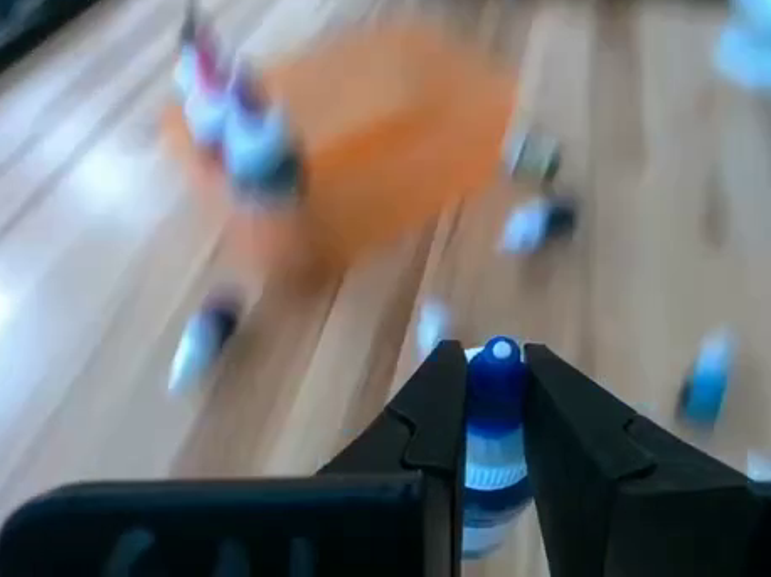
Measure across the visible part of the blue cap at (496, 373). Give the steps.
Physical span ≈ 1.9 cm
Opposite edges: (494, 436), (498, 337)
Span in the image = sqrt((498 - 494)^2 + (436 - 337)^2) = 99 px
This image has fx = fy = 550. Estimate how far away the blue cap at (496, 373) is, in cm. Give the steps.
Depth = focal length * physical span / span in the image = 550 * 1.9 / 99 = 10.6 cm
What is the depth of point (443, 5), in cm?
55.3
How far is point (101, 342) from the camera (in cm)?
29.3
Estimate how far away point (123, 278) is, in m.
0.322
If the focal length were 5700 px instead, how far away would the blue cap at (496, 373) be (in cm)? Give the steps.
Depth = focal length * physical span / span in the image = 5700 * 1.9 / 99 = 109.4 cm
